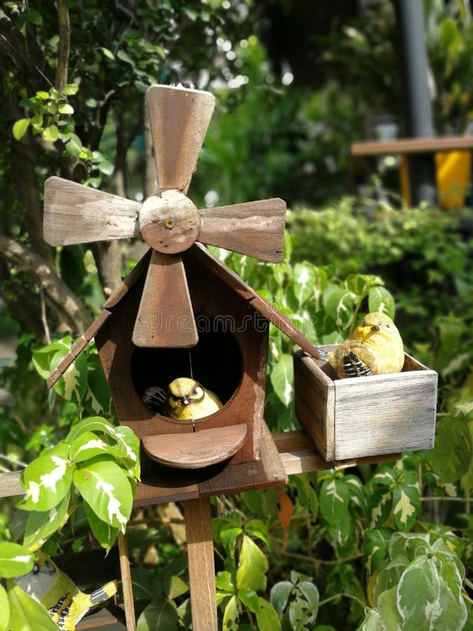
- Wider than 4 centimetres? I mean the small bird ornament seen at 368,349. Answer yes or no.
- yes
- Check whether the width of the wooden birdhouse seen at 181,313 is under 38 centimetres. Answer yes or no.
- yes
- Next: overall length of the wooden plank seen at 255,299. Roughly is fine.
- Around 17 centimetres, longest side.
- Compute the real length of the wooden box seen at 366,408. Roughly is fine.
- About 14 centimetres, I think.
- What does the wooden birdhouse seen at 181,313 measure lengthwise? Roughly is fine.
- I'd guess 40 centimetres.
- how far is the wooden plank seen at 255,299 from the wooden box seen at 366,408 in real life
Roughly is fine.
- Roughly 16 centimetres.
